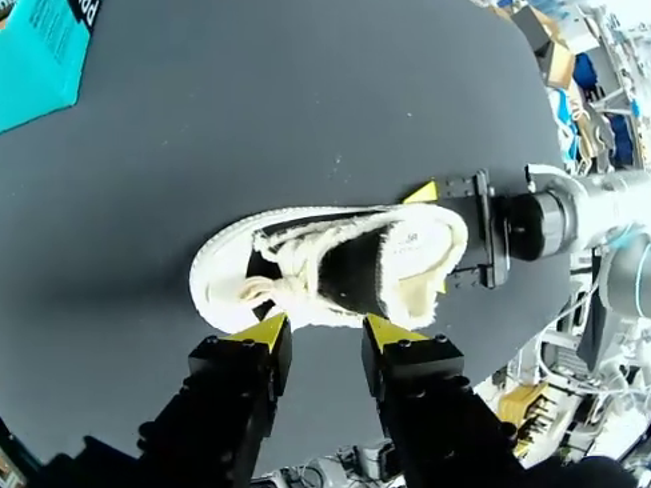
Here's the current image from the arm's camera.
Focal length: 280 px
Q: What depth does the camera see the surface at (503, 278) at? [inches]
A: It's roughly 10.4 inches from the lens.
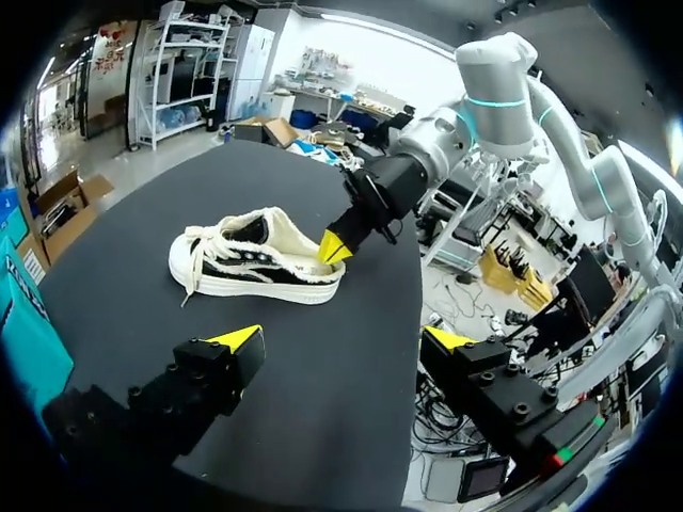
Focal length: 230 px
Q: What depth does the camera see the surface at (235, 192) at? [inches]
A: It's roughly 18.0 inches from the lens.
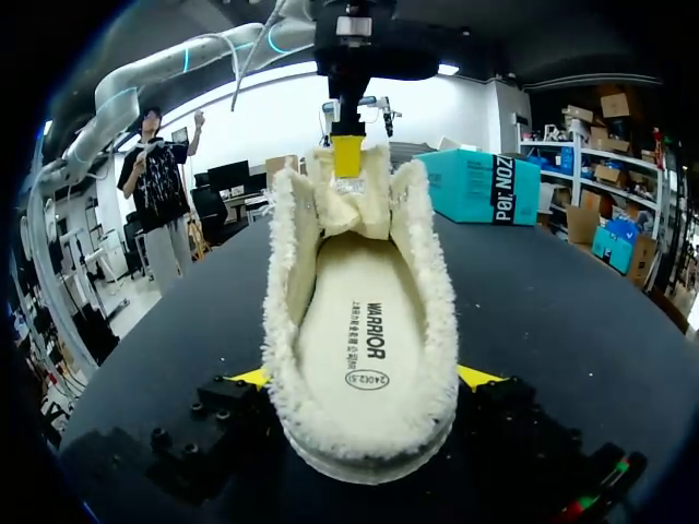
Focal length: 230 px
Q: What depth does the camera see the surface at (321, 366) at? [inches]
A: It's roughly 3.4 inches from the lens.
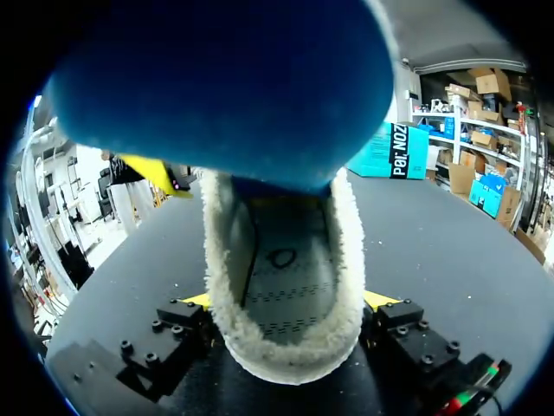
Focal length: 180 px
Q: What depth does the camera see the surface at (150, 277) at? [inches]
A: It's roughly 5.2 inches from the lens.
